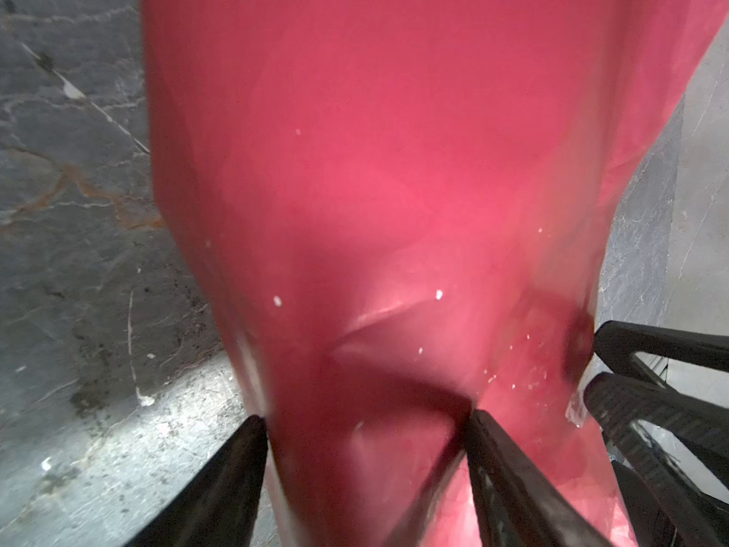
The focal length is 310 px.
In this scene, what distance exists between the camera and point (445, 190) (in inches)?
2.15

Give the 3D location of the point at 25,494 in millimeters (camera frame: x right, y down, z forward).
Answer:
(-103, 63, 97)

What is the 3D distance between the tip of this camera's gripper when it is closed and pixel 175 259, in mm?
86

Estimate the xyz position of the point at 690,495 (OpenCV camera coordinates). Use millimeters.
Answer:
(103, 65, 98)

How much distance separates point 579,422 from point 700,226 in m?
0.555

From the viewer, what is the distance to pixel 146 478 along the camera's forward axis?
0.375 feet

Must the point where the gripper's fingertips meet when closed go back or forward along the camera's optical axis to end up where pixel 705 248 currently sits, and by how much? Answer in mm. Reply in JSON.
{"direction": "forward", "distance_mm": 368}

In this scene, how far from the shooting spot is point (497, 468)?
2.93 inches

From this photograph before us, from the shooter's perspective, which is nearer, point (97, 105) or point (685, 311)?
point (97, 105)

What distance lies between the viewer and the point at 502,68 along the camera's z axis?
53mm

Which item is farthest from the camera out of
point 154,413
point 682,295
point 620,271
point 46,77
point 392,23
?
point 682,295

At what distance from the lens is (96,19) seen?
3.47 inches

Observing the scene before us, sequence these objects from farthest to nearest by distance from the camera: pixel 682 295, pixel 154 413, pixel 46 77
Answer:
pixel 682 295
pixel 154 413
pixel 46 77

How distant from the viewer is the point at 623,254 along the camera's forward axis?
1.157 feet

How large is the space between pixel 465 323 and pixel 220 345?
9.5 centimetres

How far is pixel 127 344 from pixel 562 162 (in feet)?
0.451

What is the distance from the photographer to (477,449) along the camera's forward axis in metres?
0.085

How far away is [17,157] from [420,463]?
134mm

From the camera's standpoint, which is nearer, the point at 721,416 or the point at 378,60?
the point at 378,60

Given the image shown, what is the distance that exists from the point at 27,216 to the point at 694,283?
742mm

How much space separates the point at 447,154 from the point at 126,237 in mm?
104

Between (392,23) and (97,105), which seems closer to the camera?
(392,23)

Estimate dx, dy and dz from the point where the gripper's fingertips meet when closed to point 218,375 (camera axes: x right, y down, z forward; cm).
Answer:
(-5.8, -1.0, 2.6)

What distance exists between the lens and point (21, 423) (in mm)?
94

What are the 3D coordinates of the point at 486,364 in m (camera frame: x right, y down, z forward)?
(0.034, 0.024, 0.086)

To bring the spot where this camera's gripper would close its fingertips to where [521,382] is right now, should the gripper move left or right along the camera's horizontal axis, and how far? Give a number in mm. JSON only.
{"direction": "right", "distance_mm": 54}

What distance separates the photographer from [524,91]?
0.181 feet
